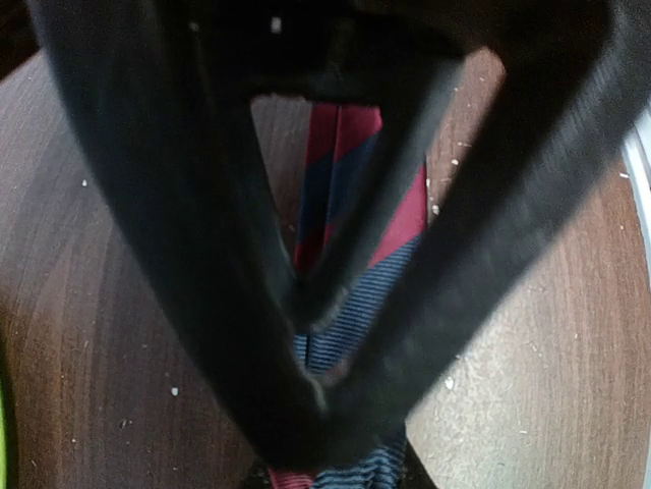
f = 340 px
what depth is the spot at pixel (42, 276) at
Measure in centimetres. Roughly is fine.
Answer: Approximately 12 centimetres.
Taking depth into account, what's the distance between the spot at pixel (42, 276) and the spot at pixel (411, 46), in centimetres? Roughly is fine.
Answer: It's about 17 centimetres.
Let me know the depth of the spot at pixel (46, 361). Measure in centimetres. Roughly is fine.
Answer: Depth: 11 centimetres.
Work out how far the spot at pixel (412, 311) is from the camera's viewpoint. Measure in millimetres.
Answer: 37 millimetres.
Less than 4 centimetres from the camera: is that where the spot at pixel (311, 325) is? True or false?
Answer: False
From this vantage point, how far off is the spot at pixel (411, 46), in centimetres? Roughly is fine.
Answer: Roughly 7 centimetres.
